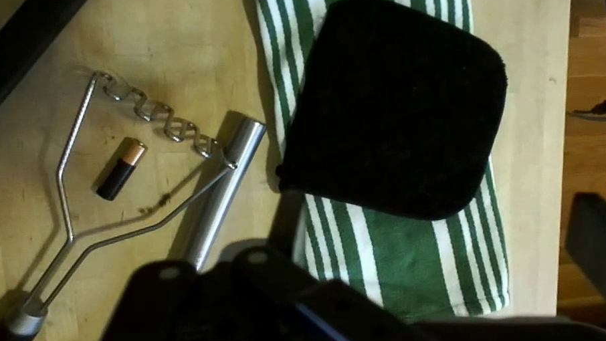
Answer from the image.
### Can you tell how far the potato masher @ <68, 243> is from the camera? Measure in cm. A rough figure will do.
39 centimetres

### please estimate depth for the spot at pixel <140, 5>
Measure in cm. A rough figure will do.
37 centimetres

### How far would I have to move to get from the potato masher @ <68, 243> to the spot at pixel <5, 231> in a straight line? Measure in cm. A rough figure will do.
4 centimetres

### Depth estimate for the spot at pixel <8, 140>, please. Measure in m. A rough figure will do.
0.38 metres

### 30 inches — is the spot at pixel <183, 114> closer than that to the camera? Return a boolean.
True

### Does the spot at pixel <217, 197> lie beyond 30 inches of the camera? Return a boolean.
False

